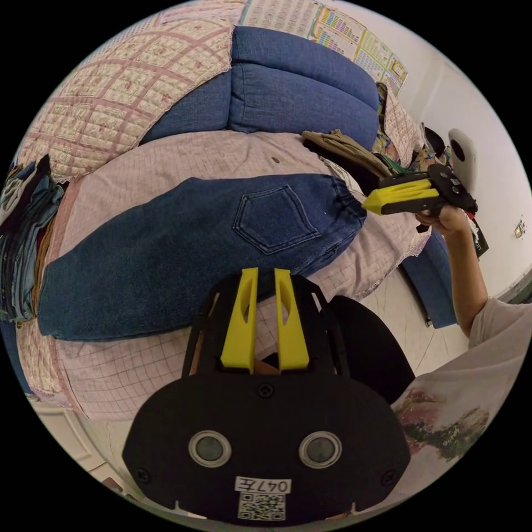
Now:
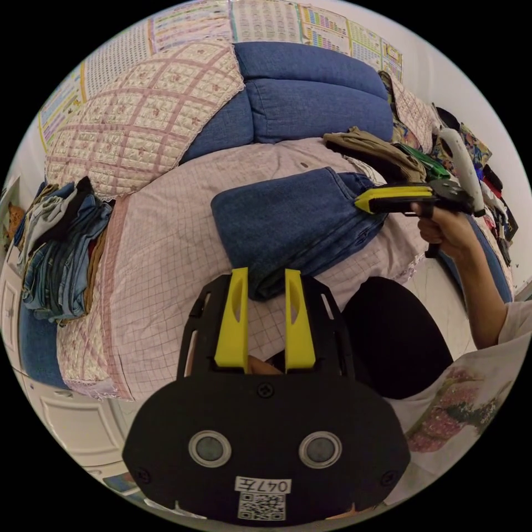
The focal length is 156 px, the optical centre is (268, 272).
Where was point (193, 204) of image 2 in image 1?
[141, 192]
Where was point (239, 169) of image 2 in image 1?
[201, 156]
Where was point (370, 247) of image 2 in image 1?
[337, 263]
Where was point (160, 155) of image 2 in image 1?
[120, 133]
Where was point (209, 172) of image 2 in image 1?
[168, 156]
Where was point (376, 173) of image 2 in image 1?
[352, 180]
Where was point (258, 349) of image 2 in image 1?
hidden
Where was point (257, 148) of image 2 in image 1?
[228, 135]
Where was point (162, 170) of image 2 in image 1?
[119, 150]
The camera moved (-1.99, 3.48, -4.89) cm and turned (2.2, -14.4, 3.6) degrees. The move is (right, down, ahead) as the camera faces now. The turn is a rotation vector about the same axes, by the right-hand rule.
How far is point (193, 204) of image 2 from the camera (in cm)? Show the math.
Match in image 1: (141, 192)
Lens distortion: too large to triangulate
Depth ≈ 38.6 cm
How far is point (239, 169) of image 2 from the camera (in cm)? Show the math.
Match in image 1: (201, 156)
Lens distortion: too large to triangulate
Depth ≈ 45.4 cm
